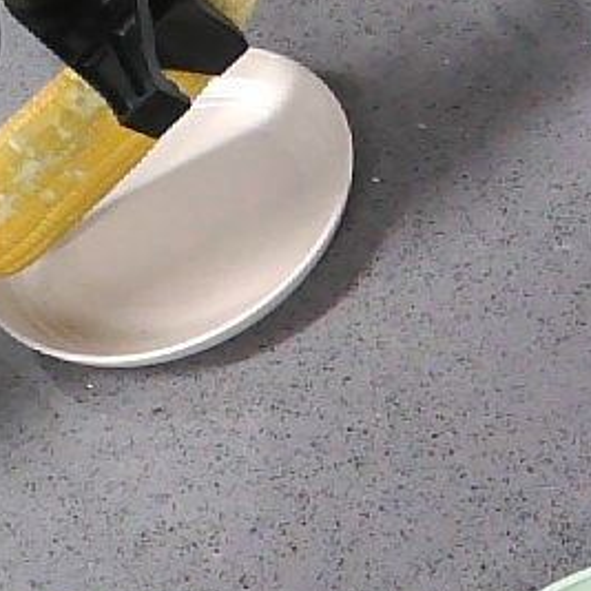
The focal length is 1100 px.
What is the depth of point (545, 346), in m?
0.447
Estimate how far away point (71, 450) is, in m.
0.477
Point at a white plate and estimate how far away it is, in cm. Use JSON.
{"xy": [220, 222], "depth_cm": 51.5}
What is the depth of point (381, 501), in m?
0.428
